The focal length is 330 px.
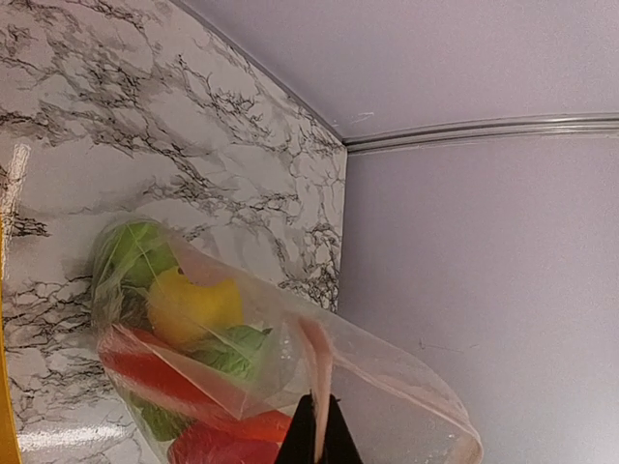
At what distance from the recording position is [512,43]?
0.38 m

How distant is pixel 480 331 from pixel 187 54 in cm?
66.6

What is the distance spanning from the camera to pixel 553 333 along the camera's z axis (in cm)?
48.0

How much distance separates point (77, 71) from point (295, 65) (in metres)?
0.36

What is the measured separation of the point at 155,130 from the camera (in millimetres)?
322

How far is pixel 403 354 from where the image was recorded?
0.62 m

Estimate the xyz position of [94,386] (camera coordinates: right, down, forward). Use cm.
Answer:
(-21.6, 14.4, 24.6)

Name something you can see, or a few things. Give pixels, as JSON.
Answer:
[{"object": "yellow lemon", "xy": [193, 304]}, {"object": "pinkish zipper", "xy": [319, 367]}]

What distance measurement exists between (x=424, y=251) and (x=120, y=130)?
573 millimetres

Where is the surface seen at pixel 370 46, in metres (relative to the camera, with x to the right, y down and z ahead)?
(0.086, -0.296, 0.442)

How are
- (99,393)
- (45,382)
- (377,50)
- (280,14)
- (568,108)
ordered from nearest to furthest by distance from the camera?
(45,382), (99,393), (280,14), (377,50), (568,108)

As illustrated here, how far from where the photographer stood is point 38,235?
8.40 inches

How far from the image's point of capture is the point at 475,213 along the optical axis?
1.980 ft

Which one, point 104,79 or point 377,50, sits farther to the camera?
point 377,50

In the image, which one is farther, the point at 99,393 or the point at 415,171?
the point at 415,171

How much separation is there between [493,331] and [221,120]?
0.59m

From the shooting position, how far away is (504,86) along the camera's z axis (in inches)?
18.79

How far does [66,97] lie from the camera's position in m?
0.23
